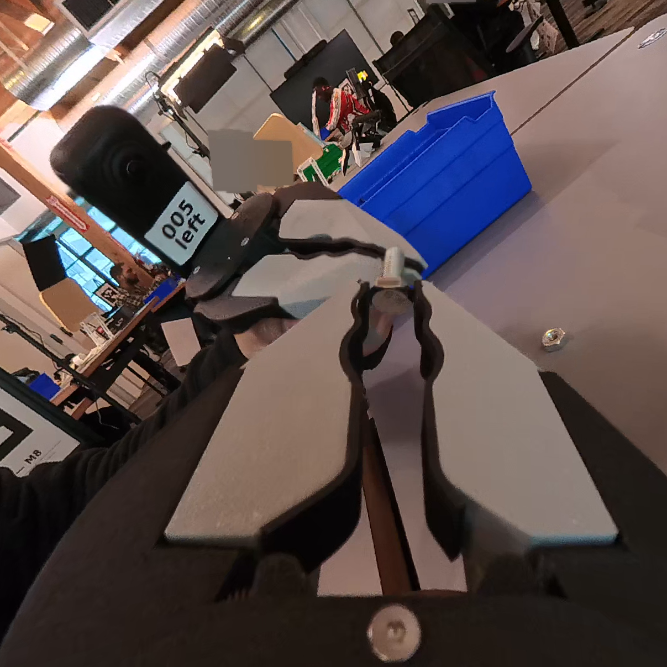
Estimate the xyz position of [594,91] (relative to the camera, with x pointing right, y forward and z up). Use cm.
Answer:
(32.7, 50.9, 30.2)

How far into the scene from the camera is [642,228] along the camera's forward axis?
0.27m

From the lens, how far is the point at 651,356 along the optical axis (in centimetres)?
19.8

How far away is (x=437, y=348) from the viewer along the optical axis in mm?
100

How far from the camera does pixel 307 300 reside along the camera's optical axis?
0.625 ft

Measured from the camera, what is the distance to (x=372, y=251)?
0.17 m

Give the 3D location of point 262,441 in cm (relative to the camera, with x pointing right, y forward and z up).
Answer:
(-1.2, 8.1, -1.9)

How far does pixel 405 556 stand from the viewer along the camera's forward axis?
228mm

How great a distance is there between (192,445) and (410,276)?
0.10 m

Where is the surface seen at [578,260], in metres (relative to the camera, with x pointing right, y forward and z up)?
(0.174, 0.292, 0.052)

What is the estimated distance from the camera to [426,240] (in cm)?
43.4

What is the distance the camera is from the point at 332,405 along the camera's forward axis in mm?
87

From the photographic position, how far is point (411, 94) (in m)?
1.97

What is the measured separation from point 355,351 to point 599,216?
0.979 ft

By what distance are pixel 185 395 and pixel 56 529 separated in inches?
6.13
